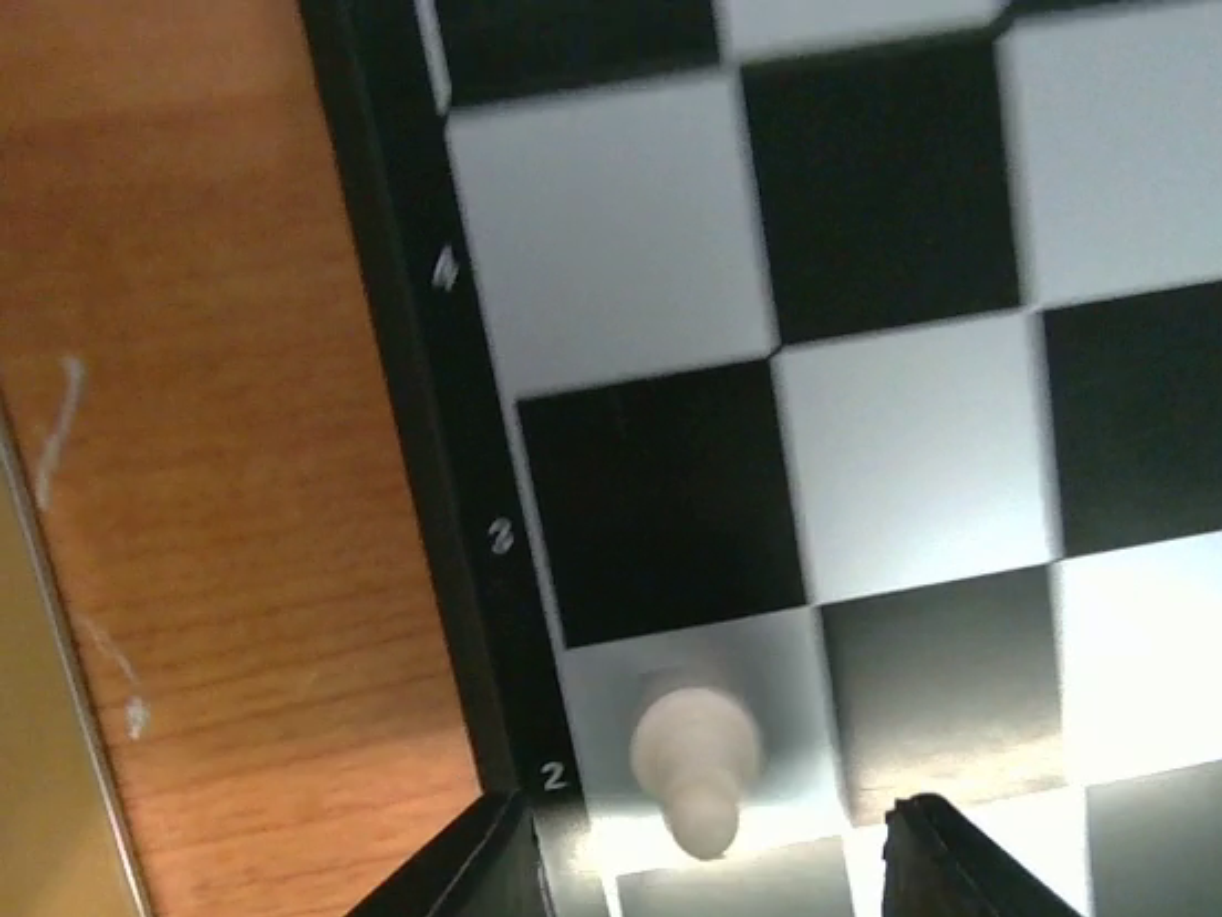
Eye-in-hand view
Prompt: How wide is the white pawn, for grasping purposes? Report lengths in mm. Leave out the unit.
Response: 16

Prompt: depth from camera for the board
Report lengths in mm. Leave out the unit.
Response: 105

